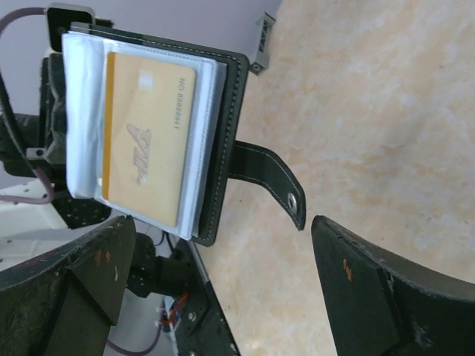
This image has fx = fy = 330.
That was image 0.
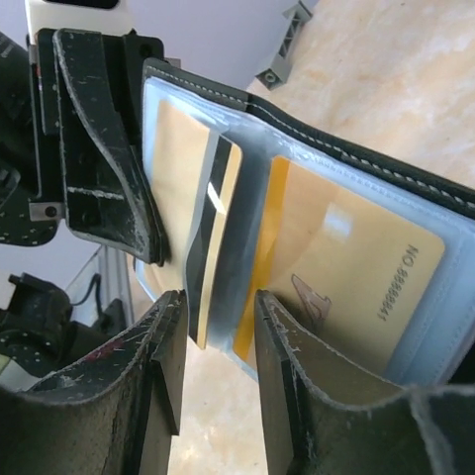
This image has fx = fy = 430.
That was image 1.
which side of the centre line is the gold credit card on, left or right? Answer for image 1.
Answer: right
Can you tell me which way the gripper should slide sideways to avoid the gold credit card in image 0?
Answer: right
